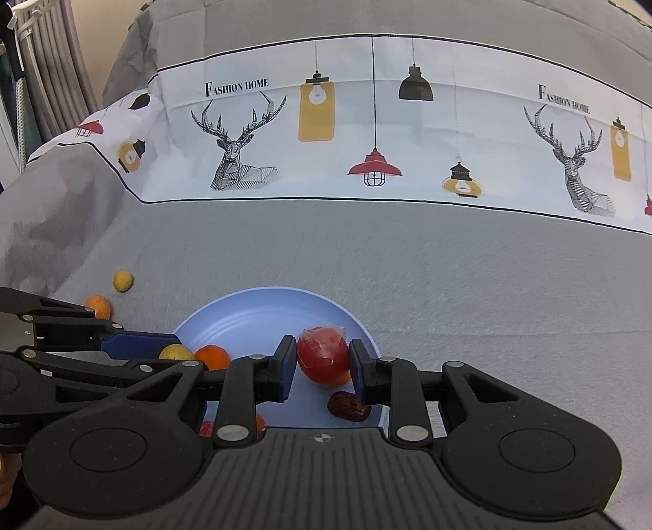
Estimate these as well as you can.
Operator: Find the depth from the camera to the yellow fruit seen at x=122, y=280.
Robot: The yellow fruit seen at x=122, y=280 has a depth from the camera of 32.7 cm.
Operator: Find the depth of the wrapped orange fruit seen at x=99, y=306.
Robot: The wrapped orange fruit seen at x=99, y=306 has a depth from the camera of 29.0 cm.
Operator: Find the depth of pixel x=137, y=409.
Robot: Pixel x=137, y=409 has a depth from the camera of 5.7 cm.
